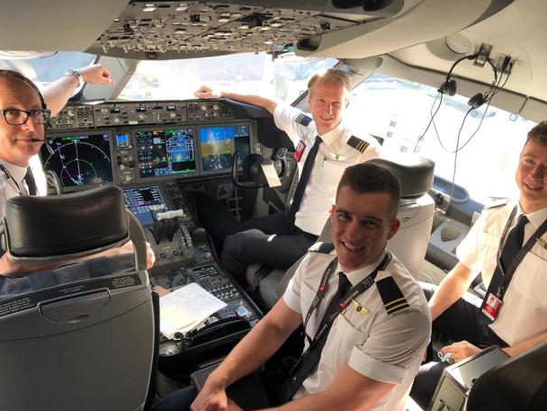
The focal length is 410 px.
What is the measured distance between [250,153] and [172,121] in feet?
2.25

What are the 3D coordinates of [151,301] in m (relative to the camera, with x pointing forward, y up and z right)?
(1.21, -0.28, -0.36)

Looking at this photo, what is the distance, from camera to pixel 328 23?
1377 mm

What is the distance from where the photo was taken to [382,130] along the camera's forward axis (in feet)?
11.8

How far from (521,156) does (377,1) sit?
985 millimetres

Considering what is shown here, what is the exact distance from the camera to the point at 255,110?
10.2 ft

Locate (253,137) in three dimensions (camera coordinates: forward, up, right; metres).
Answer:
(3.28, 0.55, -0.16)

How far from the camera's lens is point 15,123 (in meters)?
1.55

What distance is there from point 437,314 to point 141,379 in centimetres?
133

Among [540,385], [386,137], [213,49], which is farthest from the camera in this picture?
[386,137]

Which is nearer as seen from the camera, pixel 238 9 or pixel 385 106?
pixel 238 9

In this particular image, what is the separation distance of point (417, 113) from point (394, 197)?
2.26 meters

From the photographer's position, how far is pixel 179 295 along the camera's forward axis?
2.26 meters

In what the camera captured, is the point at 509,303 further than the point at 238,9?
Yes

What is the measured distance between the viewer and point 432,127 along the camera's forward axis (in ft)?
10.3

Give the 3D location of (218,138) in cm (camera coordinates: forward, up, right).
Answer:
(313, 51, -42)

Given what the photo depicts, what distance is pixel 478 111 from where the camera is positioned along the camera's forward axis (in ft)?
9.10

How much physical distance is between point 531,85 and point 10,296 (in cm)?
235

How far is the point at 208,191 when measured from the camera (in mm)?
3281

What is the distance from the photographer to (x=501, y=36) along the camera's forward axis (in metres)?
1.80

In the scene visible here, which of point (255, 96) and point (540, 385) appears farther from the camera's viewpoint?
point (255, 96)

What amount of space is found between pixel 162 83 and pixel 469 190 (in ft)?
7.91

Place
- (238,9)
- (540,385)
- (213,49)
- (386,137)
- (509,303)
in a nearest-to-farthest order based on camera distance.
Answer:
1. (540,385)
2. (238,9)
3. (509,303)
4. (213,49)
5. (386,137)
